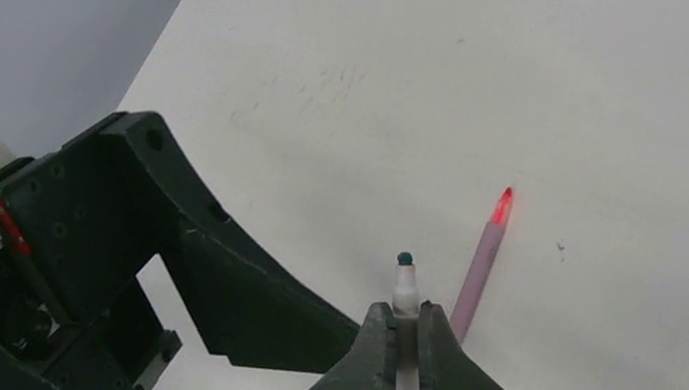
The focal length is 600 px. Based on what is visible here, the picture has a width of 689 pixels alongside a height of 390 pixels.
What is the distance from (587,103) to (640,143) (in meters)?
0.043

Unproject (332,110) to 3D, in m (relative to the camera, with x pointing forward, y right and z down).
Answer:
(0.470, -0.008, -0.064)

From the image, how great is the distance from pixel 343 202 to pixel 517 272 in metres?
0.143

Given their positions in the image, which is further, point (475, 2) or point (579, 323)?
point (475, 2)

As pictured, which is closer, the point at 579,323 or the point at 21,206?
the point at 21,206

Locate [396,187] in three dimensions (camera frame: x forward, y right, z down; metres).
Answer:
(0.407, 0.037, -0.005)

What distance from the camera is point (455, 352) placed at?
10.4 cm

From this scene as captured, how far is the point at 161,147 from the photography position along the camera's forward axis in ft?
0.709

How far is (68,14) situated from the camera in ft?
2.210

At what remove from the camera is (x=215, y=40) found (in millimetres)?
592

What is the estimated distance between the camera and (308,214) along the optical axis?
441mm

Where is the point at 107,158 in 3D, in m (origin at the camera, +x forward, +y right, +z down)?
(0.210, -0.078, -0.012)

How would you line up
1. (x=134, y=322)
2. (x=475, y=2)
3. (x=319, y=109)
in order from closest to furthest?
(x=134, y=322), (x=475, y=2), (x=319, y=109)

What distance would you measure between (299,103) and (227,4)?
172mm

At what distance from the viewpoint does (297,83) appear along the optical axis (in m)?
0.504

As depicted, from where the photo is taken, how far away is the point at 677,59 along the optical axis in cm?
33.2

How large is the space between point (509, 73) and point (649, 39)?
8.8 centimetres

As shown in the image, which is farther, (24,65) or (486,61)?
(24,65)

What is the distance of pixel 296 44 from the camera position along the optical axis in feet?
1.720

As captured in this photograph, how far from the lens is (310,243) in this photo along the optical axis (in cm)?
42.9

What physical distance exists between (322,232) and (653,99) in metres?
0.232

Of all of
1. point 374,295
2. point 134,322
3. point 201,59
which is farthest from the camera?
point 201,59

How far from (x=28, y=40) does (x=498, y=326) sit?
56.7 cm
